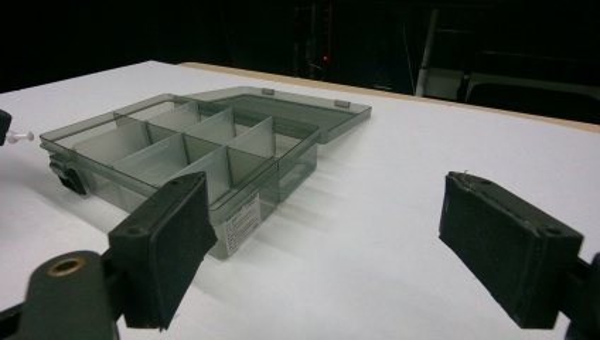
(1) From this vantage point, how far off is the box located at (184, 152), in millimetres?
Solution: about 258 millimetres
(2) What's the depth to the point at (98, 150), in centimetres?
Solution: about 24.5 centimetres
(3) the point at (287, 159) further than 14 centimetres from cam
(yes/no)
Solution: yes
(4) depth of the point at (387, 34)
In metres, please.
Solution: about 1.701 metres
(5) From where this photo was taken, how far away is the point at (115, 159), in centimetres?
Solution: about 25.6 centimetres
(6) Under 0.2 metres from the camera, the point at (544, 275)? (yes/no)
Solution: yes
